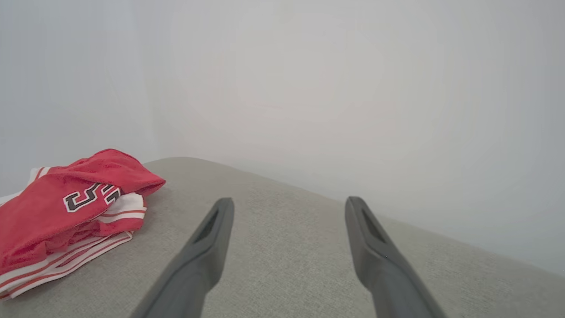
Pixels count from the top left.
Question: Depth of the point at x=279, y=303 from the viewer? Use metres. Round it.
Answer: 0.27

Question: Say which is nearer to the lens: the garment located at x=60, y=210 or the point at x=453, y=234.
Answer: garment located at x=60, y=210

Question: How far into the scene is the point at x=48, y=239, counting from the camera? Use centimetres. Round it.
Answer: 29

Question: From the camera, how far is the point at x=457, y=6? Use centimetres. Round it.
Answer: 41

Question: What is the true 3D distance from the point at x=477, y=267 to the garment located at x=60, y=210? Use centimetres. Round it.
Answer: 50

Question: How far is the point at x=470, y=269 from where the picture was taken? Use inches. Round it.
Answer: 13

